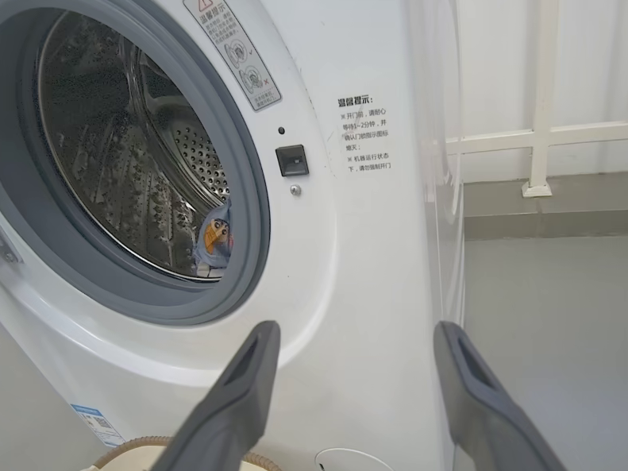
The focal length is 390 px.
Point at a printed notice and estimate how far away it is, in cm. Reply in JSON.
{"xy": [364, 121], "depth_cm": 23.4}
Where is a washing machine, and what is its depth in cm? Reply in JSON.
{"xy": [144, 160], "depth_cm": 63.6}
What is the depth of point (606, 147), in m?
0.997
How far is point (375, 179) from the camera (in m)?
0.251
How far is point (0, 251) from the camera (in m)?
0.431
